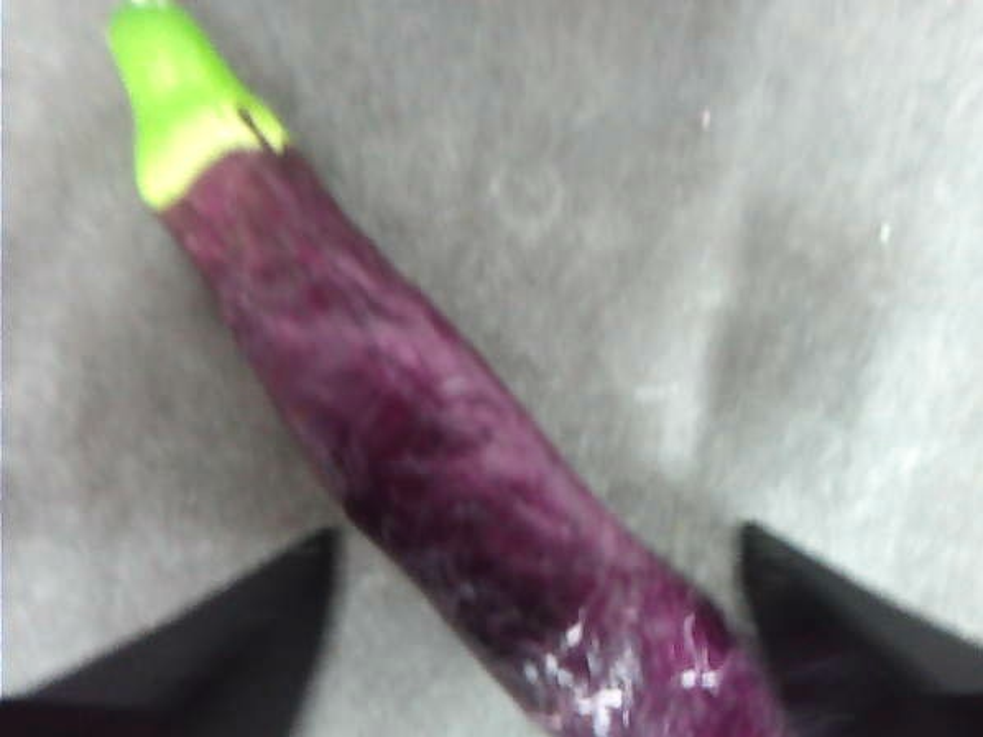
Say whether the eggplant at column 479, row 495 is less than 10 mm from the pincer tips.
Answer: no
